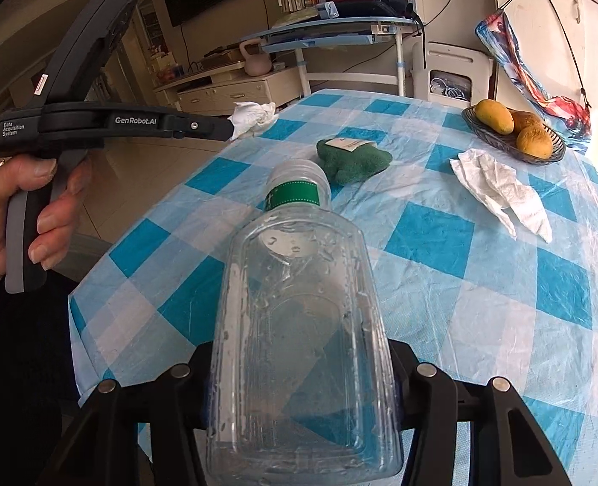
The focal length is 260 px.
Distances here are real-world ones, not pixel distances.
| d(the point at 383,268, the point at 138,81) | 4390 millimeters. |
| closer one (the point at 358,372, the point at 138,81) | The point at 358,372. |
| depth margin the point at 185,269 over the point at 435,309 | 54 millimeters. |
